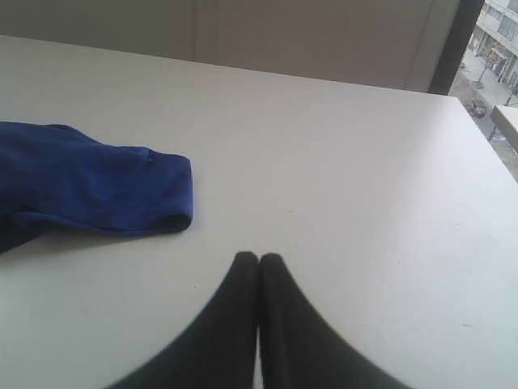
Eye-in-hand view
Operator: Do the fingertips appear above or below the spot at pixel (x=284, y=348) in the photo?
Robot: Above
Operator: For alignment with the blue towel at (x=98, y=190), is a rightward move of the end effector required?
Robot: Nope
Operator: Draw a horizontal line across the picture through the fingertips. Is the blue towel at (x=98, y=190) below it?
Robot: Nope
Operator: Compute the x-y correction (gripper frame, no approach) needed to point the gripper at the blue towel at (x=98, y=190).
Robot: Left 15.1 centimeters, down 7.5 centimeters
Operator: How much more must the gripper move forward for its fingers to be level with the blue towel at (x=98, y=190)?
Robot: Approx. 26.1 centimeters
